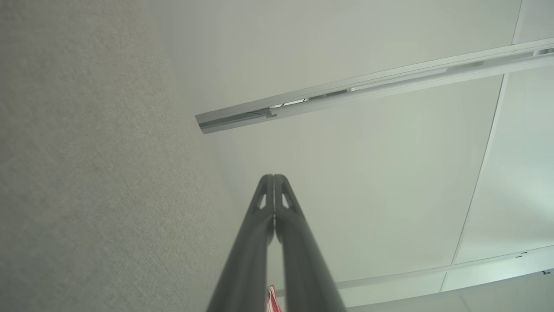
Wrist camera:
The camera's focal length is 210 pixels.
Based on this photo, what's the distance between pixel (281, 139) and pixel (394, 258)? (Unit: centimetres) Approximately 82.1 centimetres.
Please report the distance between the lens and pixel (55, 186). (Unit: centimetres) Approximately 13.0 centimetres.
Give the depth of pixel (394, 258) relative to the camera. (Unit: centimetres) Approximately 99.9 centimetres.
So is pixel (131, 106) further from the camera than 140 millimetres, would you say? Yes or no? Yes.
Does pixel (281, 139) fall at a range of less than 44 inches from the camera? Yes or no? Yes.
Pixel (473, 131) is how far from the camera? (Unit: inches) Approximately 27.3 inches.
